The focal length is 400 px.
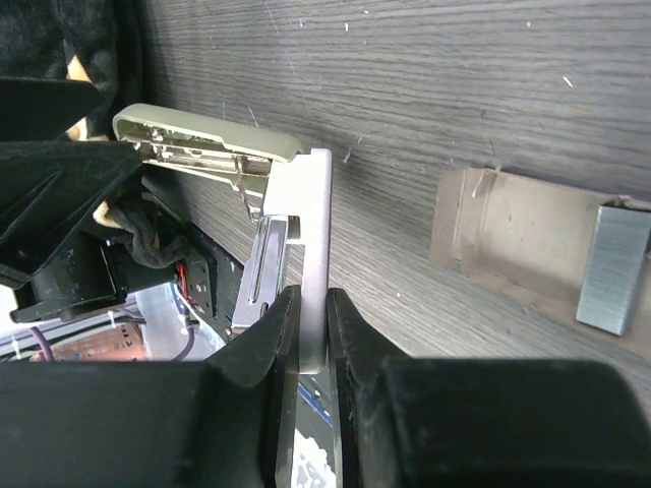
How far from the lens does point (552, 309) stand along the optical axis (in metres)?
0.13

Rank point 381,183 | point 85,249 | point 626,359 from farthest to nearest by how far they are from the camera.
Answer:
point 85,249, point 381,183, point 626,359

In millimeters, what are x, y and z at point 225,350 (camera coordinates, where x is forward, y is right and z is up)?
(87, -21, -22)

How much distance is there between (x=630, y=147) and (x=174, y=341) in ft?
1.94

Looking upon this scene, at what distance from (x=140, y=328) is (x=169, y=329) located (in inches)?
9.50

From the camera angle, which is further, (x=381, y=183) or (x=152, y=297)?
(x=152, y=297)

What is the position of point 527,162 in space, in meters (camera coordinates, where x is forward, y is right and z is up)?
(0.129, 0.068, 0.028)

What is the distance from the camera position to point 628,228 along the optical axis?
105 mm

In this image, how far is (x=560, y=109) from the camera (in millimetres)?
118

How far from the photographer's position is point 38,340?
651 millimetres

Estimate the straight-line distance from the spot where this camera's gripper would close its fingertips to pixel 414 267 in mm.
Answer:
55

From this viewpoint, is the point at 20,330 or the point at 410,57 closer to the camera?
the point at 410,57

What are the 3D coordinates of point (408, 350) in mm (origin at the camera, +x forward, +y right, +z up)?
(197, 44, -50)

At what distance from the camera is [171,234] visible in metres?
0.41

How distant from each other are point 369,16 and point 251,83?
4.21 inches

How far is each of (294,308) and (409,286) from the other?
0.08m

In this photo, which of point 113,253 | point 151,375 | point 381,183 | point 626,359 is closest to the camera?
point 151,375

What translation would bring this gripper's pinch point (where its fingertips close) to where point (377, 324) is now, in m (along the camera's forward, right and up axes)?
(0.061, 0.033, -0.022)

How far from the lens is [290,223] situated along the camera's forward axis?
16.6 cm

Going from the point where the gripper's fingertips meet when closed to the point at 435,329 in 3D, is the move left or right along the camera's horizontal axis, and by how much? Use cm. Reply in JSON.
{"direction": "right", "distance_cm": 5.4}

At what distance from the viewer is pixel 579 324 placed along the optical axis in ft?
0.40

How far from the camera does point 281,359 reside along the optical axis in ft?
0.27

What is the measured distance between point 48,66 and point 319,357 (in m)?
0.34

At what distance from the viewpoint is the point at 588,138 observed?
4.49 inches

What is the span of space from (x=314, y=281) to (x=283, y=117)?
0.13 m

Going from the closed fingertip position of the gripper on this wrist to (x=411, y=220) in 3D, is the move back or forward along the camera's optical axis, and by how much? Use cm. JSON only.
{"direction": "forward", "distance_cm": 2.5}

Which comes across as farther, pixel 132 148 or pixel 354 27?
pixel 132 148
